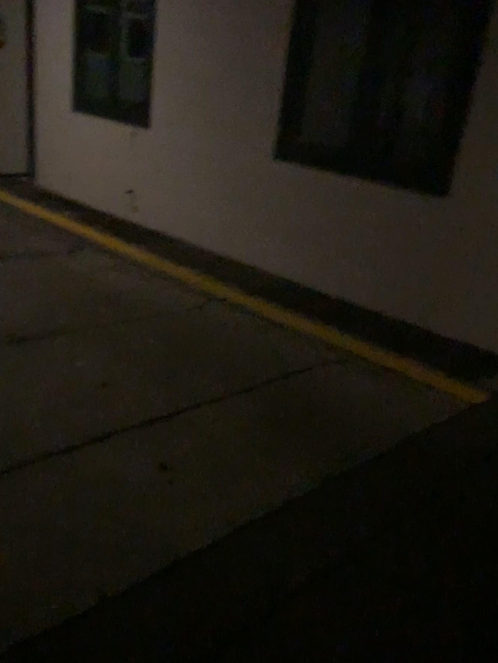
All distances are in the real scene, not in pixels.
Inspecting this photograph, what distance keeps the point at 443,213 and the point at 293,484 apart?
2.30 m

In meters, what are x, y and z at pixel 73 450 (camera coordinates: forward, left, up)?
(2.36, 0.68, -0.46)

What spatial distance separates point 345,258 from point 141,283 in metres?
1.54

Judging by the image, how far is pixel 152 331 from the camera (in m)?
3.69

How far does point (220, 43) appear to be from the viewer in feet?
15.9

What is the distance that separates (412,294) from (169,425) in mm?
2181

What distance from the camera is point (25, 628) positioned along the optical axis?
61.2 inches

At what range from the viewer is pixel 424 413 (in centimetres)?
296

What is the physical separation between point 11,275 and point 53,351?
56.6 inches

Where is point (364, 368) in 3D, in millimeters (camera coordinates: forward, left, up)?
(3429, -655, -211)

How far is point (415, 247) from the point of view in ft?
13.2

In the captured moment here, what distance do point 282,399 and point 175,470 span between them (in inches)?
32.5

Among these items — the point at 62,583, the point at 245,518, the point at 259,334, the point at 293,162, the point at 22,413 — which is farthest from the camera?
the point at 293,162

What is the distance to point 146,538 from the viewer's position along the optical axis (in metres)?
1.91

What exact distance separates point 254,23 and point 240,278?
77.1 inches

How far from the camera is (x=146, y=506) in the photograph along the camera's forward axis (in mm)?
2059

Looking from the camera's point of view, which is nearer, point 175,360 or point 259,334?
point 175,360

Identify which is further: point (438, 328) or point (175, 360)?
point (438, 328)

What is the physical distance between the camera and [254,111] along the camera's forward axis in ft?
15.5

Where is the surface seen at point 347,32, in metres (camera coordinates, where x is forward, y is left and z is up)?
(4.13, -0.68, 2.05)

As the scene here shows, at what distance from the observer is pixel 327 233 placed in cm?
450

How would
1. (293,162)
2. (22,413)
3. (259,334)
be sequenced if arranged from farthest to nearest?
(293,162), (259,334), (22,413)

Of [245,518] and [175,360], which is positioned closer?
[245,518]
